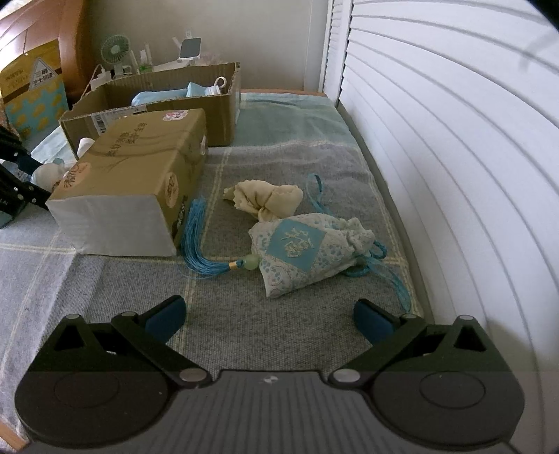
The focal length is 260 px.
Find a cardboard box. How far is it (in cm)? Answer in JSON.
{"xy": [123, 200], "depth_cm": 13.5}
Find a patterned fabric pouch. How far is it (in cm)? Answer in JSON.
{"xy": [303, 249], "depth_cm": 15.2}
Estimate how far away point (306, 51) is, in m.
0.755
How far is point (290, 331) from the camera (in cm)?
14.3
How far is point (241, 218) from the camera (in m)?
0.201
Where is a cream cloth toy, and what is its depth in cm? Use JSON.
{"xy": [268, 202], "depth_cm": 17.4}
